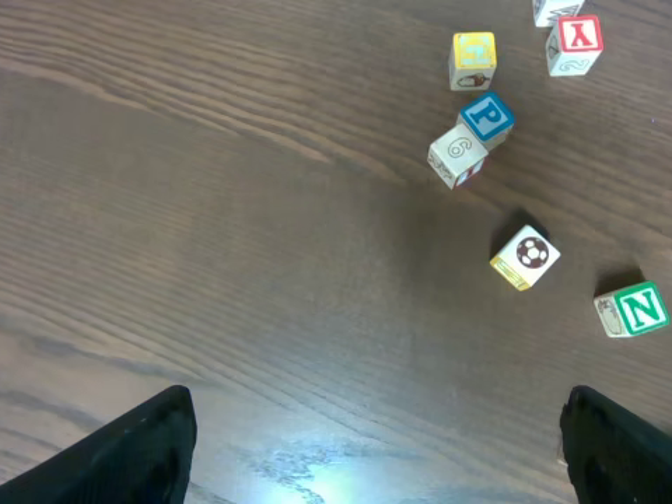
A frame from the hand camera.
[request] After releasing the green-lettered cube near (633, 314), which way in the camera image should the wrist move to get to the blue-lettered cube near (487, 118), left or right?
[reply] Left.
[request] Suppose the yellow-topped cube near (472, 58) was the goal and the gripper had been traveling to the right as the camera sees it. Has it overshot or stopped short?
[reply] Stopped short.
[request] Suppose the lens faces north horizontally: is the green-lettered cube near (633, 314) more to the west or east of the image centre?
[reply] East.
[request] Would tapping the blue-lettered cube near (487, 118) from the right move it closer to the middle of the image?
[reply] Yes.
